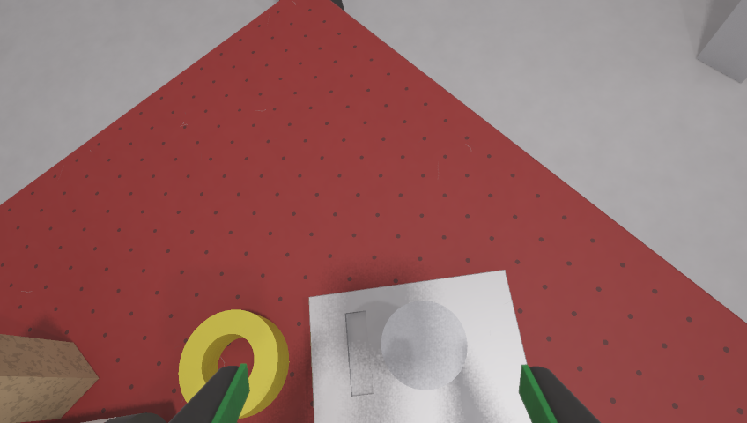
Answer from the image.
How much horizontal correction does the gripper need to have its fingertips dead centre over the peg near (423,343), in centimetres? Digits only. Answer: 1.6
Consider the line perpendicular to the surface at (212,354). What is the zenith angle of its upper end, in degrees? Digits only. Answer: 90
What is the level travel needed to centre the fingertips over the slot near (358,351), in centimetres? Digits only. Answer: 3.5
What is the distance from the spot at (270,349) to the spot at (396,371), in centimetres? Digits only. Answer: 9.9
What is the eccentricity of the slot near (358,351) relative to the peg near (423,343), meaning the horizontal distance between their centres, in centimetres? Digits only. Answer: 3.8
